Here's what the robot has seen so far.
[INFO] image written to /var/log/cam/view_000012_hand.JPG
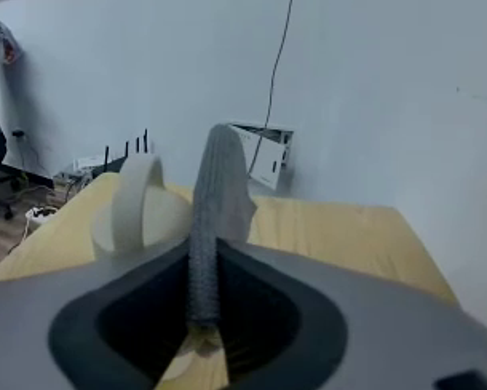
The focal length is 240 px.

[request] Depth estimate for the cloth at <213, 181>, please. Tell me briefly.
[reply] The cloth at <213, 181> sits about 11.8 centimeters away.
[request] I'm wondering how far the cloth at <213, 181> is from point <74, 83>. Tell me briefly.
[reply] That's roughly 137.6 centimeters.
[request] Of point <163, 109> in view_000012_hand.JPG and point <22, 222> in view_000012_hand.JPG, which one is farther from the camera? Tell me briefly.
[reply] Point <22, 222> in view_000012_hand.JPG is further.
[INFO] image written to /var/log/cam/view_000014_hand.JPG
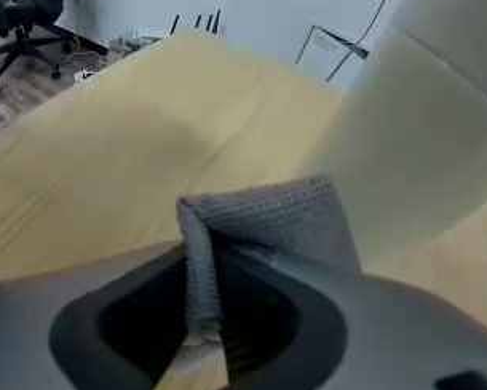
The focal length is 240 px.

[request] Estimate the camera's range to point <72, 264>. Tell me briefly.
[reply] Its depth is about 12.6 centimeters.
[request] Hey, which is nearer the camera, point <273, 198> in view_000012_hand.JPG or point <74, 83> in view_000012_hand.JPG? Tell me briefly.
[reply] Point <273, 198> in view_000012_hand.JPG is the nearer one.
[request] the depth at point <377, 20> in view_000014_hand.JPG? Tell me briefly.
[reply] About 65.2 centimeters.
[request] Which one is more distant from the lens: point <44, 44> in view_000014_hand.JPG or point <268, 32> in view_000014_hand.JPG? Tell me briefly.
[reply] I think point <44, 44> in view_000014_hand.JPG.
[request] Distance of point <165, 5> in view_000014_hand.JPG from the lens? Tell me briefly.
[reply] Looks like 89.6 centimeters.
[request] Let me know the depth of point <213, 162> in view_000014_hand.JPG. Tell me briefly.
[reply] 19.9 centimeters, roughly.
